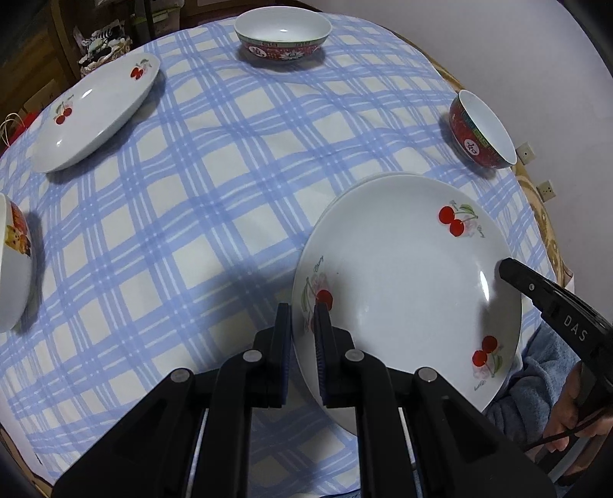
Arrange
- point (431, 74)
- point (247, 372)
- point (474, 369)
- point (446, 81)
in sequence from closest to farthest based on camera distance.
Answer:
1. point (247, 372)
2. point (474, 369)
3. point (431, 74)
4. point (446, 81)

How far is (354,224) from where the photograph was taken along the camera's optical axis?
0.14 metres

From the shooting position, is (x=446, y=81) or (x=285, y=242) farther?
(x=446, y=81)

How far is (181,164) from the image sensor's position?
6.21 inches

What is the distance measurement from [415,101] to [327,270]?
0.832ft

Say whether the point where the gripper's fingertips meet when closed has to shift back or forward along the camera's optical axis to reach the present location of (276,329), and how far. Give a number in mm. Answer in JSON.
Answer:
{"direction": "back", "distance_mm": 35}

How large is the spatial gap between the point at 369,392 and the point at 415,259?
0.12 m

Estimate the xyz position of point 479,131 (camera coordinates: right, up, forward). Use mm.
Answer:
(184, 124, 173)

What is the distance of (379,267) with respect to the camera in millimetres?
152

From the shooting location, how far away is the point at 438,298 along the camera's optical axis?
156 mm

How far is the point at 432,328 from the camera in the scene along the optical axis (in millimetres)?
151

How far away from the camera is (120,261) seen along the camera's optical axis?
13.6cm

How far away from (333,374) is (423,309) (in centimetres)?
11.4

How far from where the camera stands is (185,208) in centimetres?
15.2

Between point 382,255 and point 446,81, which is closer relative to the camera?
point 382,255

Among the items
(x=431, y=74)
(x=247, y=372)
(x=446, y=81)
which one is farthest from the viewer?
(x=446, y=81)

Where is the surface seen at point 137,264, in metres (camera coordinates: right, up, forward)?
(-0.119, -0.011, 0.139)

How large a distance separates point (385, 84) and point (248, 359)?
311 millimetres

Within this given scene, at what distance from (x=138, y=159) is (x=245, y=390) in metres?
0.19

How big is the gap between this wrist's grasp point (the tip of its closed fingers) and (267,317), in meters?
0.03

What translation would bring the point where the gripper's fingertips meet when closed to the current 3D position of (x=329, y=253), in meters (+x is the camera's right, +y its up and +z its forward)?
(0.015, 0.033, 0.006)

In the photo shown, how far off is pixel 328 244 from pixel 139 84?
28.5 cm

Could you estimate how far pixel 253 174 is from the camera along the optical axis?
0.17 metres

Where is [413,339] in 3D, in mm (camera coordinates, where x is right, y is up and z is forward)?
(79, -65, 148)

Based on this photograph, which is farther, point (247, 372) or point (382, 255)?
point (382, 255)

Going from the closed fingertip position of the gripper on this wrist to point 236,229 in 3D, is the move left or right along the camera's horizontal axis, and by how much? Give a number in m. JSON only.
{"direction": "left", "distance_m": 0.045}

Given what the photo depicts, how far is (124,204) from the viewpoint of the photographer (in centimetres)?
14.4
